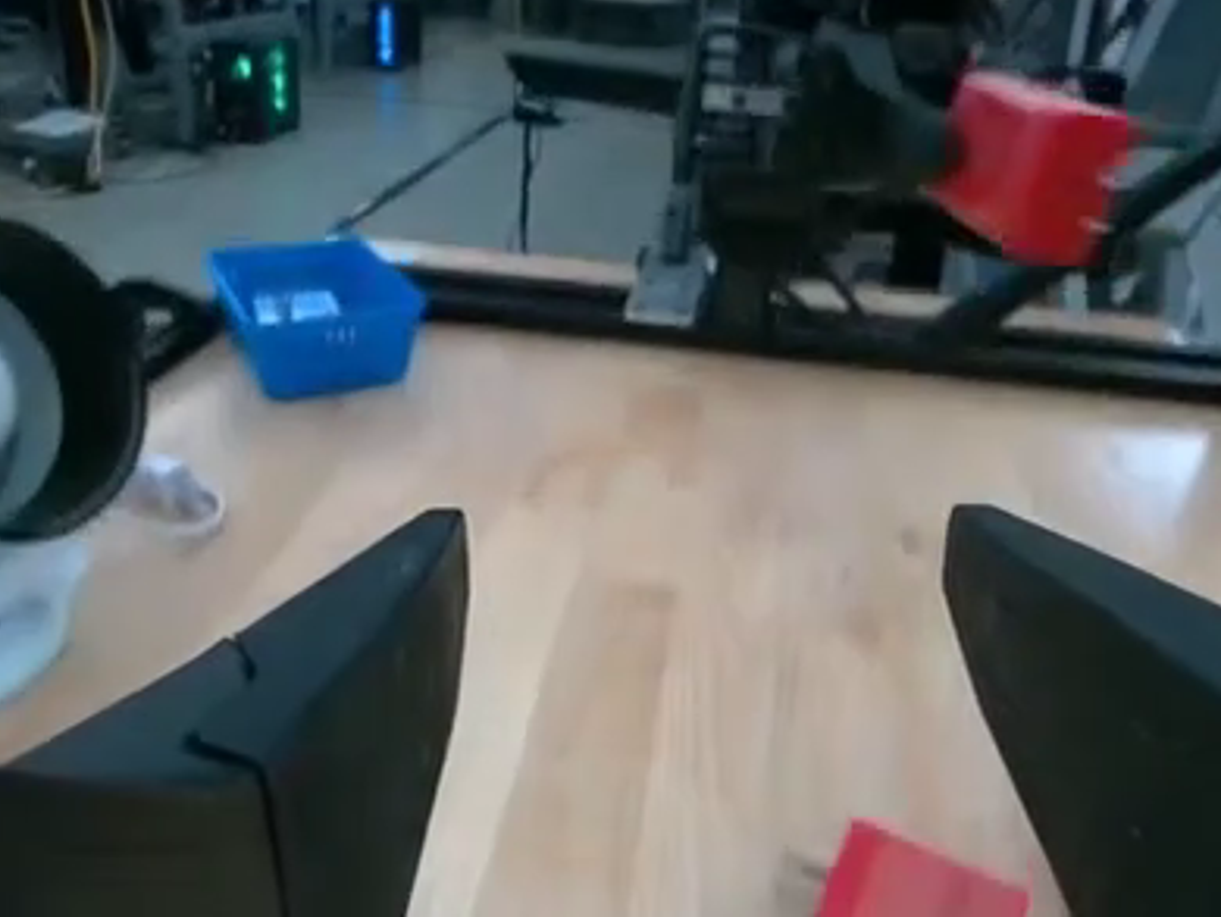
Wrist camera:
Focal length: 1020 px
The red block seen at x=1022, y=192: how wide? A rough figure will do.
5 cm
